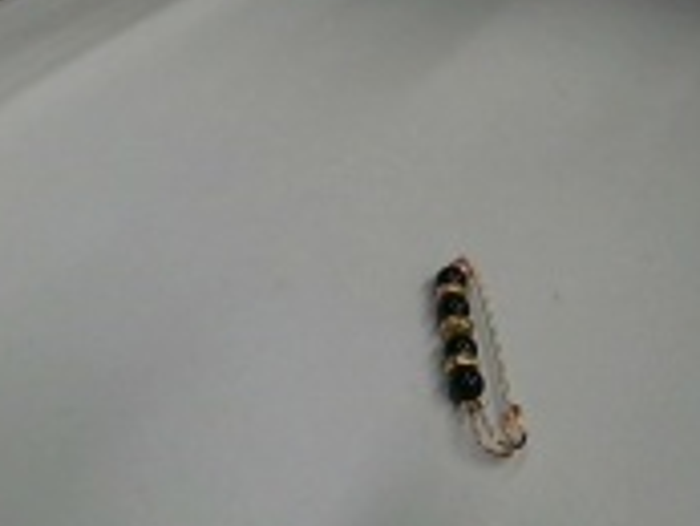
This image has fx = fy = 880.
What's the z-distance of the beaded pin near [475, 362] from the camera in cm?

Approximately 19.7 centimetres.

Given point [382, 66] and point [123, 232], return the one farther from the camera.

Point [382, 66].

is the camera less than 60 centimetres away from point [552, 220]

Yes.

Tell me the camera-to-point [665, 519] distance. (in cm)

Approximately 19.0 centimetres.

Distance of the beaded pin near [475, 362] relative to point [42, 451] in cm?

Approximately 9.4 centimetres.

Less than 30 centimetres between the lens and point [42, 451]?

Yes.

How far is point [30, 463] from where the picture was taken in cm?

Approximately 16.1 centimetres.

